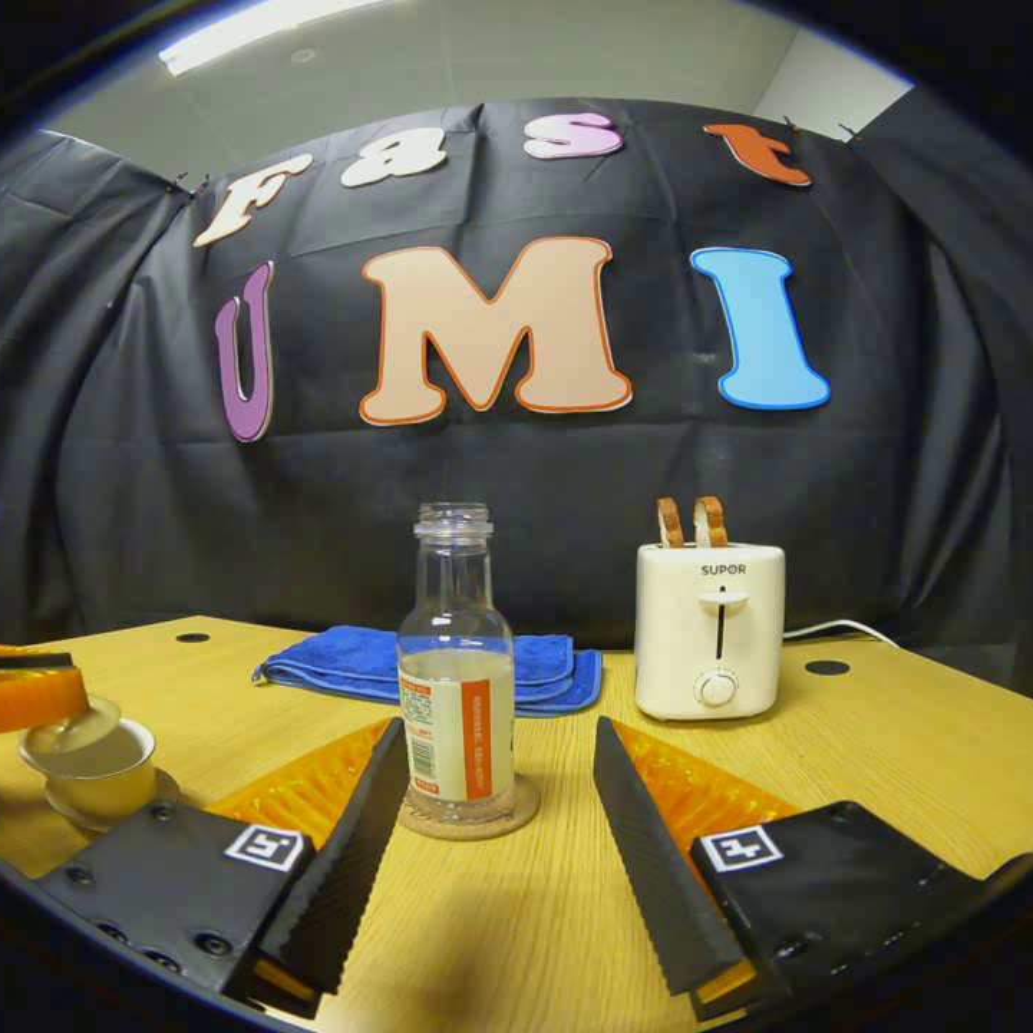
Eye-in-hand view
Looking at the picture, what's the actual width of the bottle?
Answer: 5.8 centimeters
